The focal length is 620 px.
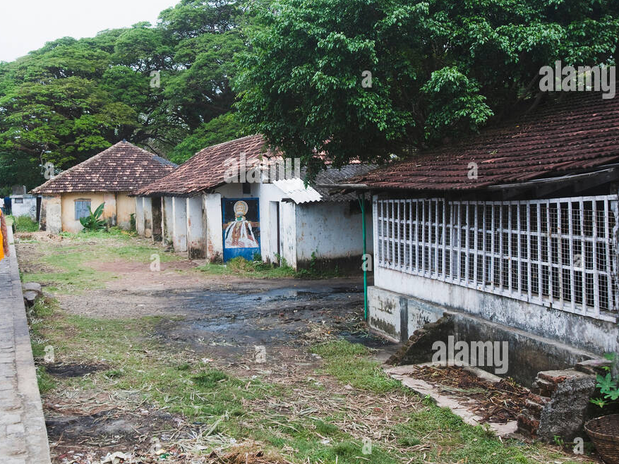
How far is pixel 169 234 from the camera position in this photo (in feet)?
82.3

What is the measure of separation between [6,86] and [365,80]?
34.5 metres

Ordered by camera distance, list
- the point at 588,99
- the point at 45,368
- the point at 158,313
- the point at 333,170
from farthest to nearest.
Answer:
the point at 333,170
the point at 158,313
the point at 588,99
the point at 45,368

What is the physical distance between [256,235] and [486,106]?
11.4 m

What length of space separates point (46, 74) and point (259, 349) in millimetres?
33103

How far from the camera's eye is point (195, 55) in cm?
3385

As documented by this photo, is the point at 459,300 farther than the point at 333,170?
No

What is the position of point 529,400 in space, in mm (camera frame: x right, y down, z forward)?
(2095, 1610, 6182)

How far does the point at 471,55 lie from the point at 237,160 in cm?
1206

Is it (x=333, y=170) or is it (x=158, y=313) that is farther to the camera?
(x=333, y=170)

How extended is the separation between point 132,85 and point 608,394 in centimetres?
3585

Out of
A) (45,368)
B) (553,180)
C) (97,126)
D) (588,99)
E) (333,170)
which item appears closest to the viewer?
(553,180)

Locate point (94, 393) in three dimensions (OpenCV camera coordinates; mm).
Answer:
(-2422, 1814, 6850)

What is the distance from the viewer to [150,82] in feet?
123

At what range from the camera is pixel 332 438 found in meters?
5.90

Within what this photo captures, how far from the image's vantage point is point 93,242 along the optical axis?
2653 cm

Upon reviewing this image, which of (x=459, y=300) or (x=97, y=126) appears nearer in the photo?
(x=459, y=300)

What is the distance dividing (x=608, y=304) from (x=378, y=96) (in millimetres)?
5157

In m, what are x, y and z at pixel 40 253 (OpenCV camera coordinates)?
(-10.03, 0.81, 22.36)

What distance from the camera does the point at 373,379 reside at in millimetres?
7875

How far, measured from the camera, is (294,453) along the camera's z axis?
5361 mm

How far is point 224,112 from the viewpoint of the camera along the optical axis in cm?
3388

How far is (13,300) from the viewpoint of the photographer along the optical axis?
10293mm
